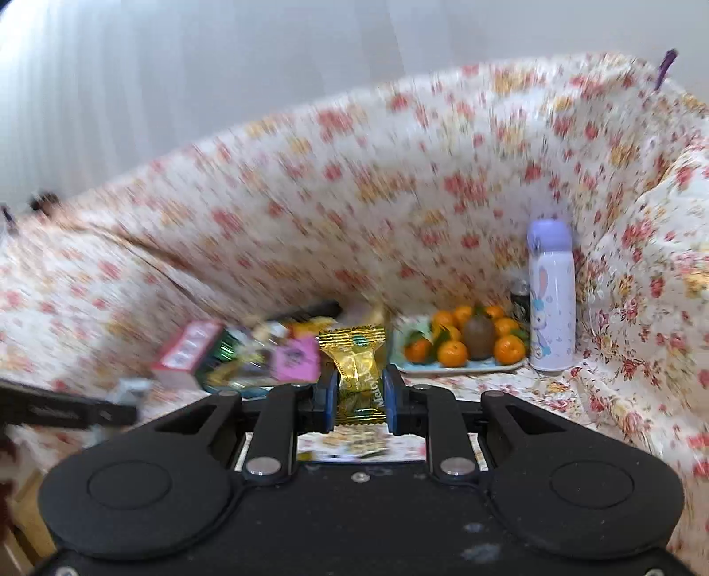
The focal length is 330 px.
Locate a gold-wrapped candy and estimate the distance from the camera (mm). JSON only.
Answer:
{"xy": [357, 355], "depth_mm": 141}

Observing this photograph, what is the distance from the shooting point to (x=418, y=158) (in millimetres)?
412

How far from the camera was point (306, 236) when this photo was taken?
0.510 meters

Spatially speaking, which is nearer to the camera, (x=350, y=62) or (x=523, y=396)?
(x=523, y=396)

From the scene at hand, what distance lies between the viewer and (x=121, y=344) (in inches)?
18.23

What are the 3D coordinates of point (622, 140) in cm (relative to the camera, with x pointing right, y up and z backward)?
(37.2, 21.7, -32.6)

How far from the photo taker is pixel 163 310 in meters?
0.562

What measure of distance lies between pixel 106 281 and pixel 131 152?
0.959 ft

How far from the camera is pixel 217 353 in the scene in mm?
537

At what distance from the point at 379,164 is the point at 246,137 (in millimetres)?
228

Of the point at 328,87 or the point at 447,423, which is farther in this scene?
the point at 328,87

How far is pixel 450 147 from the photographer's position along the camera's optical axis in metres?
0.394

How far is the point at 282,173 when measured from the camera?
467mm

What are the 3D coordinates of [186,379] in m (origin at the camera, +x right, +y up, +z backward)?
(-0.291, -0.143, -0.476)

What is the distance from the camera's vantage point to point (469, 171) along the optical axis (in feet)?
1.312

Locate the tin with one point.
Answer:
[248, 392]

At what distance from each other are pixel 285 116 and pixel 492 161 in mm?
312

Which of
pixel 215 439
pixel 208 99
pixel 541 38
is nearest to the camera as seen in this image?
pixel 215 439

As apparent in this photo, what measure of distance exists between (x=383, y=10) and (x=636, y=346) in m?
0.569
